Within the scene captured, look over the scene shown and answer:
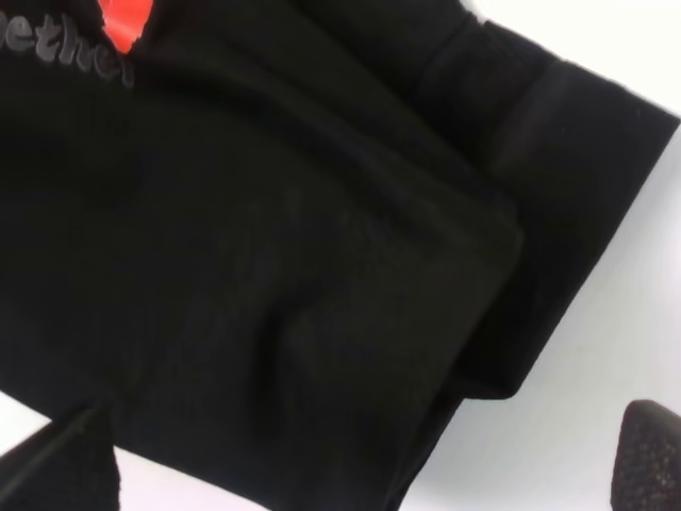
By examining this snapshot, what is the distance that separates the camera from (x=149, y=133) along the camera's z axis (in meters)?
0.200

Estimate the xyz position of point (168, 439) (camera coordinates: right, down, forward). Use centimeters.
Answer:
(-5.5, 5.8, 20.8)

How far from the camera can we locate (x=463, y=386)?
22.8 cm

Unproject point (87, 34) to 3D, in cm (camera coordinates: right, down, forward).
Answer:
(-7.5, -6.8, 19.4)

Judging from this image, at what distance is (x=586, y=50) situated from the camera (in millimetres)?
215

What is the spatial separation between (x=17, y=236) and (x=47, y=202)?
0.015 meters

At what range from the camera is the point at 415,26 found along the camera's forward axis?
0.207m

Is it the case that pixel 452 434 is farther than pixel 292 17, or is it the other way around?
pixel 452 434

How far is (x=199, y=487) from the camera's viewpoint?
9.71 inches

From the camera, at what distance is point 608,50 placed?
8.50 inches

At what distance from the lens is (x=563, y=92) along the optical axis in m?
0.206

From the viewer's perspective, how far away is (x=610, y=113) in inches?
8.10

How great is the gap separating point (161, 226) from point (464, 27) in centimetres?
11.6

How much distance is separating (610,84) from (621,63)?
19 millimetres

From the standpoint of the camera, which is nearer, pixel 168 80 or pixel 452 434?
pixel 168 80

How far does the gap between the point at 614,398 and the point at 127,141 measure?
0.200 m
